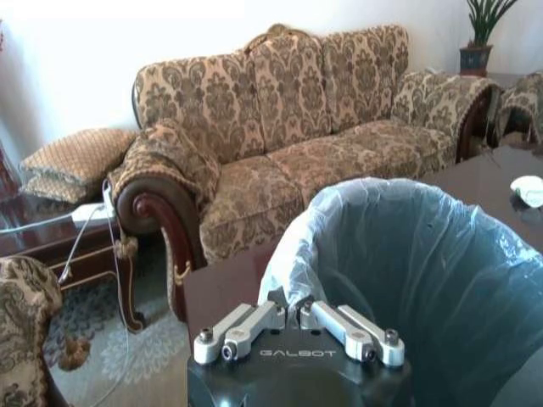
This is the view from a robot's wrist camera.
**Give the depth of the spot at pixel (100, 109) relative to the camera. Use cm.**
Looks like 184.5 cm.

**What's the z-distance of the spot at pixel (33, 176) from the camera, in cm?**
Around 154.7 cm.

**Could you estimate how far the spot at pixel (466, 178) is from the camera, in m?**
Approximately 1.184 m.

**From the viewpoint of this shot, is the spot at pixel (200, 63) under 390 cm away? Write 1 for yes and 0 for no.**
1

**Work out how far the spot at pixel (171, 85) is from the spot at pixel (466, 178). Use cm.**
It comes to 161.7 cm.

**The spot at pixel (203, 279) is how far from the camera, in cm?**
It's about 87.6 cm away.

